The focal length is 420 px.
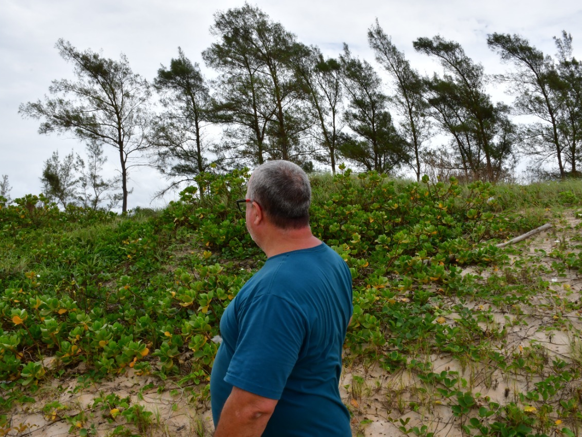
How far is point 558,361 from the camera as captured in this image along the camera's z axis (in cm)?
317

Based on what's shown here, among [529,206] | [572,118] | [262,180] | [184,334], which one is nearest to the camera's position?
[262,180]

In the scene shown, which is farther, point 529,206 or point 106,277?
point 529,206

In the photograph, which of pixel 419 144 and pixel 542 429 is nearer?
pixel 542 429

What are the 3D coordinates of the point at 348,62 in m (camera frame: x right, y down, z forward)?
(3.36, -9.12, 24.66)

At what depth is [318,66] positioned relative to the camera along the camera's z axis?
24.0 m

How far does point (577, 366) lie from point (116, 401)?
11.4ft

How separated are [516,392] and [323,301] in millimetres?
2159

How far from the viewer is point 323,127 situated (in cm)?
2258

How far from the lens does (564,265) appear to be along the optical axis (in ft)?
15.6

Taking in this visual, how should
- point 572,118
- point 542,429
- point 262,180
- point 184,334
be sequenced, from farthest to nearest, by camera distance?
1. point 572,118
2. point 184,334
3. point 542,429
4. point 262,180

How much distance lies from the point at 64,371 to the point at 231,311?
9.40ft

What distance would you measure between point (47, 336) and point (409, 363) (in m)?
3.17

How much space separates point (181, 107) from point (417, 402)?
2191 centimetres

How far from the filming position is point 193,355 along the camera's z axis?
3655 millimetres

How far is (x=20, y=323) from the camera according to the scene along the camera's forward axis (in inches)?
156

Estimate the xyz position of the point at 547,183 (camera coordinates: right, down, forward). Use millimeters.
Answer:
(5484, -754, 8872)

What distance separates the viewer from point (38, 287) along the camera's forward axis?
5820mm

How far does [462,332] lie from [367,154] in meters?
20.7

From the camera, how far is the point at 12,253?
7.65 meters

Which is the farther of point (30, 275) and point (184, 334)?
point (30, 275)

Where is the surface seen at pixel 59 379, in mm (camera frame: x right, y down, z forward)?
(-1955, 1360, 3647)

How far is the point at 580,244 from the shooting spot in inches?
210
